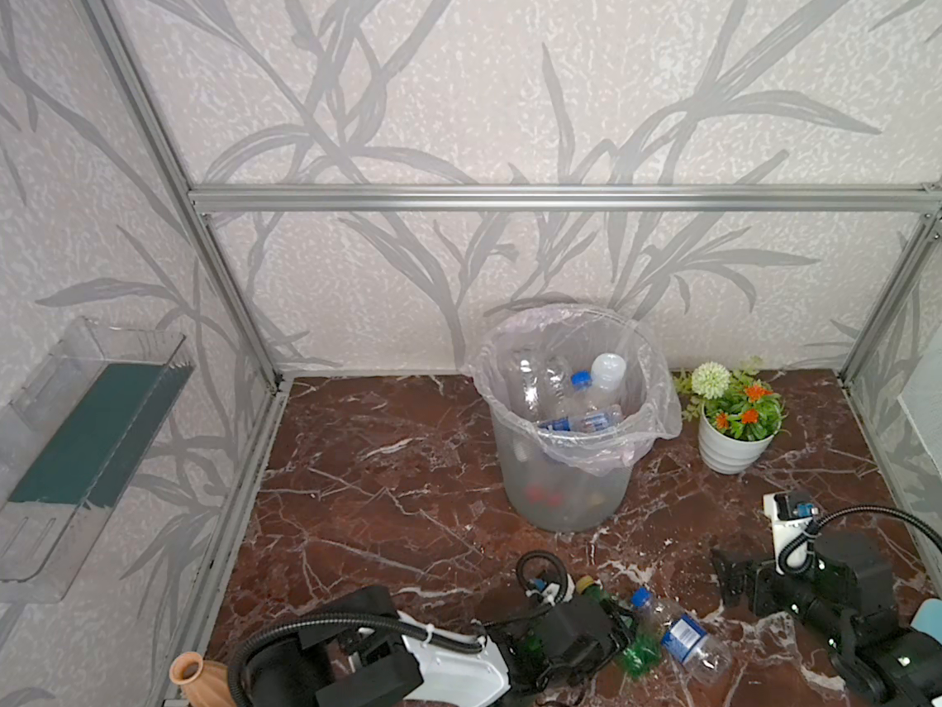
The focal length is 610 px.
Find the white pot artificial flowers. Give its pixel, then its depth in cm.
(740, 415), 97.3 cm
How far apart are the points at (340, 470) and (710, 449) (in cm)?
65.0
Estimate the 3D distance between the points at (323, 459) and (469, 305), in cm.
39.1
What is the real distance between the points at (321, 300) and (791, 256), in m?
0.853
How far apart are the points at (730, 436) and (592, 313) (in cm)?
30.4
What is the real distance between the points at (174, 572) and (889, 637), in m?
0.986
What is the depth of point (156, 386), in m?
0.715
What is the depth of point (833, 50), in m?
0.825
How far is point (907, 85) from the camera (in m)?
0.858
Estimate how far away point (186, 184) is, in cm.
93.4
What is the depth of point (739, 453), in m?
1.020
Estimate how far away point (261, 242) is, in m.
1.040
